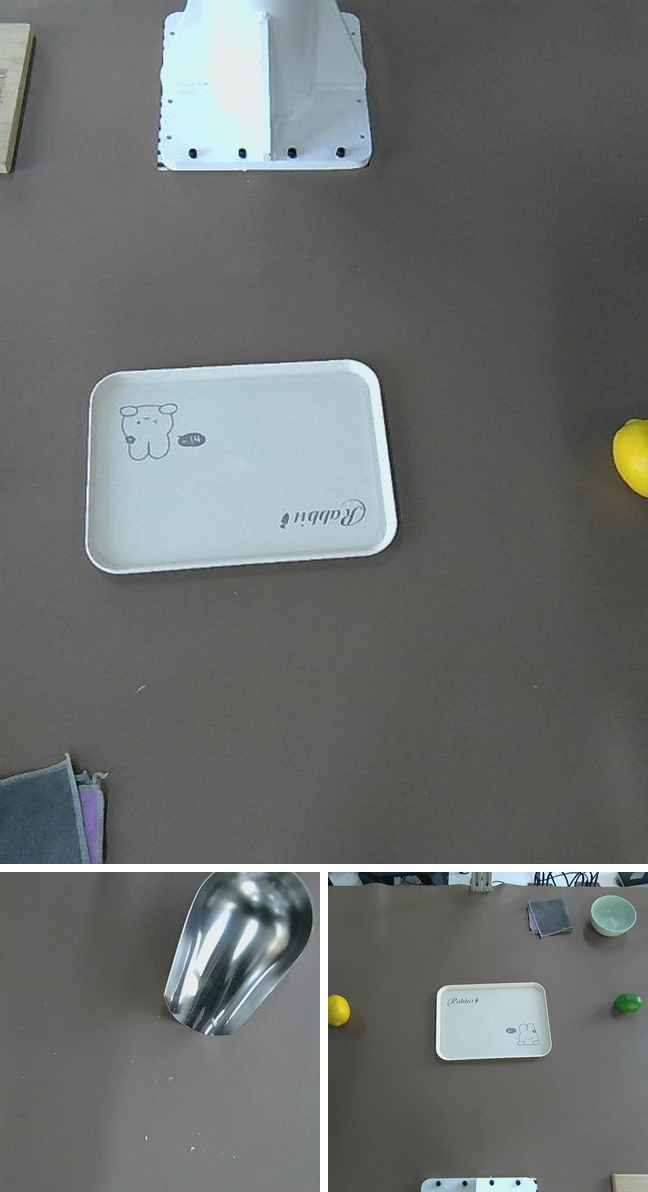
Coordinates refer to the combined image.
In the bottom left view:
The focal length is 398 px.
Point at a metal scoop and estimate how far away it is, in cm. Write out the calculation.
Position in the image: (239, 945)
Edges: (195, 894), (309, 938)
Apparent size = √((309 − 195)² + (938 − 894)²) = 122 px
Physical size ≈ 9.7 cm
Distance from the camera = focal length × physical size / apparent size = 398 × 9.7 / 122 = 31.6 cm
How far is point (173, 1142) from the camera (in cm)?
34.6
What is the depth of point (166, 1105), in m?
0.35
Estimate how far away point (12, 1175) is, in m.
0.34
